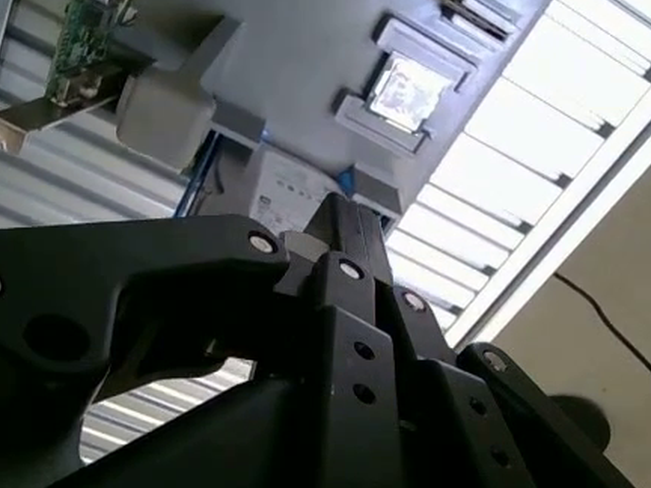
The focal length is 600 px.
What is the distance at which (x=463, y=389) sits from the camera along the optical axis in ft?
0.31

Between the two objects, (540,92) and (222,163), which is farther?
(540,92)

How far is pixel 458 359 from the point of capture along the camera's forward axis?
0.12 metres

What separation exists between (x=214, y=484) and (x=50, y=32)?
342mm

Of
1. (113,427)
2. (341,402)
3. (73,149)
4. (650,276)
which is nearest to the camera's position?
(341,402)

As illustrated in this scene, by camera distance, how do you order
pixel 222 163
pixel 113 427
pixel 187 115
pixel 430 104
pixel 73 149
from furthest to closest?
pixel 113 427 > pixel 73 149 > pixel 430 104 > pixel 222 163 > pixel 187 115

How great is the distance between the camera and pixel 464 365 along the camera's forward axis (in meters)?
0.12

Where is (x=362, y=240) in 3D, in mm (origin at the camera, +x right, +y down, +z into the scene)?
(9, -1, 144)

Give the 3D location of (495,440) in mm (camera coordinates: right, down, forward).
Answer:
(24, 28, 85)

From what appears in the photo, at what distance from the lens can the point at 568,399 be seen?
1603 mm

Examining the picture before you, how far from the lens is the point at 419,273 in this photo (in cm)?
42.2

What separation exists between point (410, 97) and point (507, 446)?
0.909 feet

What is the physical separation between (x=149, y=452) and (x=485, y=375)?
6.8 cm

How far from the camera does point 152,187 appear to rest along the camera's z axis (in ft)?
1.27

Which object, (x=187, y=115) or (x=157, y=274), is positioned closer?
(x=157, y=274)

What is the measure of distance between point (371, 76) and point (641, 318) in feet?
4.52

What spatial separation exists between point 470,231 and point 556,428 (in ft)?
1.01

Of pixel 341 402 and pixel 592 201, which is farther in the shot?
pixel 592 201

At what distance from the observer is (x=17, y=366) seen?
0.06m

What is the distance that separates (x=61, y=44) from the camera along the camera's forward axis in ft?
0.85

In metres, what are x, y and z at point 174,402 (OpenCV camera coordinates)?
(-0.125, 0.131, 0.487)

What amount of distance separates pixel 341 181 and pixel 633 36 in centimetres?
18.5

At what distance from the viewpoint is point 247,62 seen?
33.9 cm
